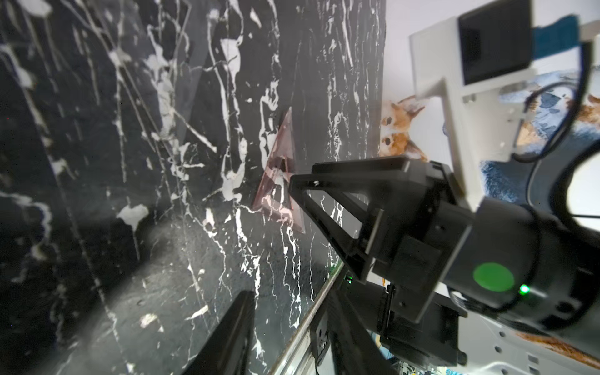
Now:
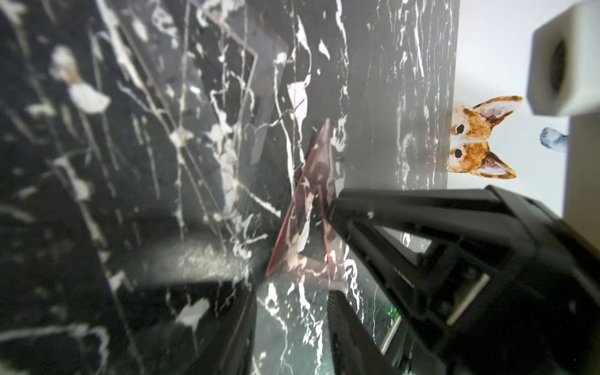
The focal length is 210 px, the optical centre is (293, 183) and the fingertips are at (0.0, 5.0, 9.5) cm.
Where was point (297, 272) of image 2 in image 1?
[232, 204]
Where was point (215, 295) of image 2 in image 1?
[154, 205]
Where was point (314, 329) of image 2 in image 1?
[251, 261]
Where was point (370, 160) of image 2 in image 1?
[303, 126]
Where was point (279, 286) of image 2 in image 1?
[216, 213]
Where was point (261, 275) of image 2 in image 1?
[199, 199]
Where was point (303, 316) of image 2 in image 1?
[240, 246]
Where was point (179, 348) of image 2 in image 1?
[120, 242]
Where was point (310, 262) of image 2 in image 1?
[244, 199]
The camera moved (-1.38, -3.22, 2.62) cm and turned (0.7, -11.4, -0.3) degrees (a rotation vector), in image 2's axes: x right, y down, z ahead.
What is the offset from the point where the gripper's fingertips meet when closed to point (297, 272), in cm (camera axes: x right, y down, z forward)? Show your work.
Match in image 1: (232, 204)
Lens distortion: small
Without the rotation = (232, 204) rotated by (-0.7, 11.4, 0.3) degrees = (275, 206)
Parallax in y = 206 - 272 = -66 px
Pixels from centre = 206 - 183 = 23 px
Depth = (focal length × move down - pixels from centre × move ahead) / parallax = (210 × (-3.22) - 23 × 2.62) / (-66) = (-676.2 - 60.26) / (-66) = -736.46 / (-66) = 11.2 cm
Right of the camera ≈ 0.3 cm
Down from the camera ≈ 4.4 cm
Offset = (right, down, depth) - fingertips = (0.3, 4.4, 11.2) - (0.0, 5.0, 9.5) = (0.3, -0.6, 1.7) cm
Between the fingers? no
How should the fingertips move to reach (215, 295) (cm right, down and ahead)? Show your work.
Match in image 1: (154, 205)
Lens distortion: small
Without the rotation = (154, 205) rotated by (-0.7, 11.4, 0.3) degrees = (207, 205)
Parallax in y = 205 - 295 = -90 px
Pixels from centre = 205 - 183 = 22 px
Depth = (focal length × move down - pixels from centre × move ahead) / parallax = (210 × (-3.22) - 22 × 2.62) / (-90) = (-676.2 - 57.64) / (-90) = -733.84 / (-90) = 8.2 cm
Right of the camera ≈ -3.0 cm
Down from the camera ≈ 4.1 cm
Offset = (right, down, depth) - fingertips = (-3.0, 4.1, 8.2) - (0.0, 5.0, 9.5) = (-3.0, -0.9, -1.3) cm
Between the fingers? maybe
